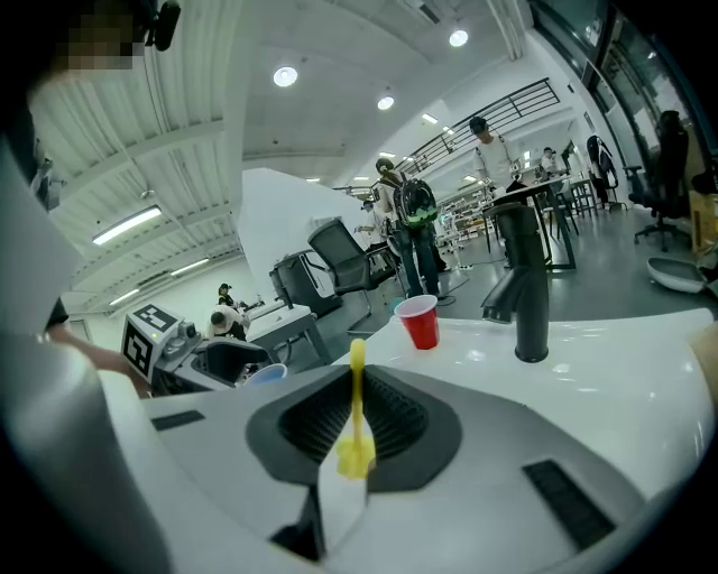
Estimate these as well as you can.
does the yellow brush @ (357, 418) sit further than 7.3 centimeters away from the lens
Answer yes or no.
Yes.
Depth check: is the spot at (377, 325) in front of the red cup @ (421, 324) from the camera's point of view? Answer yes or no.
No.
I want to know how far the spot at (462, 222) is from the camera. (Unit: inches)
182.1
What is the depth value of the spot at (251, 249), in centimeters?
266.0
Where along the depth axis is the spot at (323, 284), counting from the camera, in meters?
2.654
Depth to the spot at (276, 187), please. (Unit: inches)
129.8
